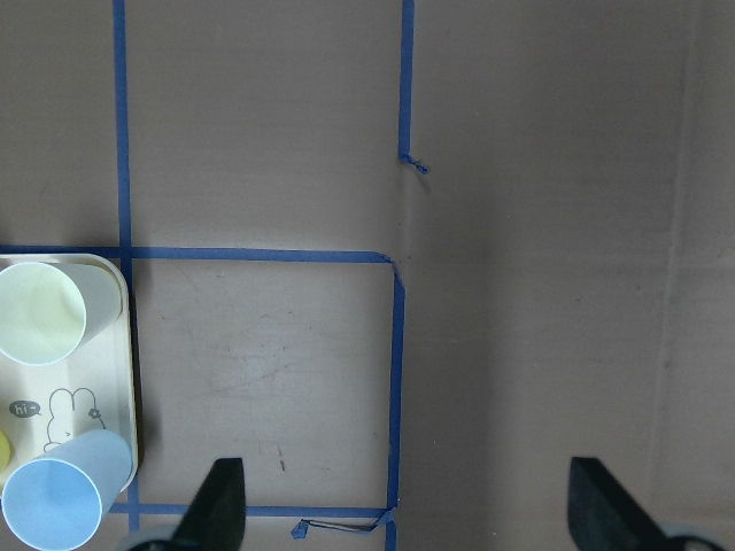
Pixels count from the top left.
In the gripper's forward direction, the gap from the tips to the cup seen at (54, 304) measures 31.2 centimetres.
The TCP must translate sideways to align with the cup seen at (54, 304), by 29.6 centimetres to the left.
